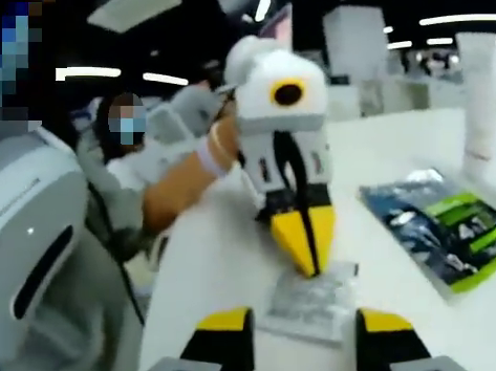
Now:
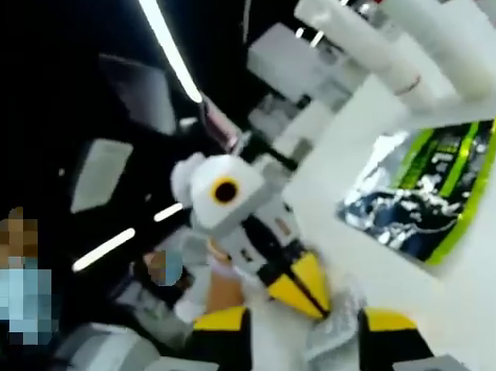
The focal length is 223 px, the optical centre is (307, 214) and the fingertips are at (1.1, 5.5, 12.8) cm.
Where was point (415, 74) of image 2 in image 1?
[492, 154]
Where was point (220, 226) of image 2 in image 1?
[255, 123]
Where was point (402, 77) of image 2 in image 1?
[486, 147]
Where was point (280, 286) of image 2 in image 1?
[287, 220]
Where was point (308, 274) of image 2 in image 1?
[323, 225]
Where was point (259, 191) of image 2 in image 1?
[318, 116]
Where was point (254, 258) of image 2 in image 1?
[271, 174]
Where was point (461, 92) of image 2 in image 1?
out of view
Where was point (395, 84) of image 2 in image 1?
[476, 147]
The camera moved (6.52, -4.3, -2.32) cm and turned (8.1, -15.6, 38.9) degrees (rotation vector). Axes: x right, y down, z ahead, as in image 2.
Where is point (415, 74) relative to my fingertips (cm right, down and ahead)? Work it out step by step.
Match in image 1: (492, 154)
Lens distortion: too large to triangulate
Estimated depth ≈ 18.1 cm
Right of the camera ≈ 11.4 cm
Down from the camera ≈ -14.8 cm
From the fingertips = (right, down, depth) - fingertips = (11.4, -14.8, 18.1) - (1.1, 5.5, 12.8) = (10.3, -20.3, 5.3) cm
Would closing now pinch that exact spot? no
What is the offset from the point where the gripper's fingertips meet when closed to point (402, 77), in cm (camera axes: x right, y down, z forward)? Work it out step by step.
Match in image 1: (486, 147)
Lens distortion: too large to triangulate
Estimated depth ≈ 18.4 cm
Right of the camera ≈ 9.8 cm
Down from the camera ≈ -14.3 cm
From the fingertips = (right, down, depth) - fingertips = (9.8, -14.3, 18.4) - (1.1, 5.5, 12.8) = (8.7, -19.8, 5.6) cm
Would closing now pinch that exact spot? no
